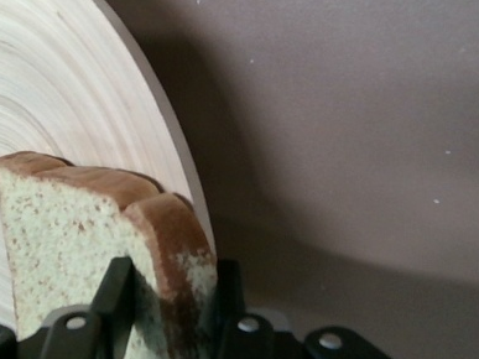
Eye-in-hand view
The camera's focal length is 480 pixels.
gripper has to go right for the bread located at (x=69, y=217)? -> no
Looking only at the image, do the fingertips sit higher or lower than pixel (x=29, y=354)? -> higher
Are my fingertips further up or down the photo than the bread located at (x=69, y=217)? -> down
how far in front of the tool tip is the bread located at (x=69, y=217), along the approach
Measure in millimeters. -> 28 mm
